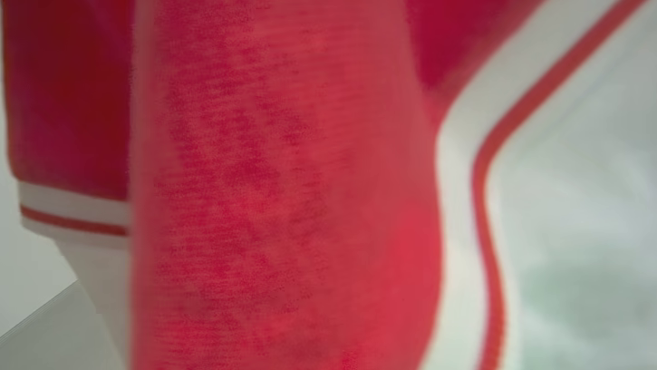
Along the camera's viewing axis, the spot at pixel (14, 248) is 613 millimetres out.
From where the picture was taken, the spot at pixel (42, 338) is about 713 millimetres away.
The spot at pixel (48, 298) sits 677 millimetres from the camera.
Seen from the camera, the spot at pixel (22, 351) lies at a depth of 677 millimetres.
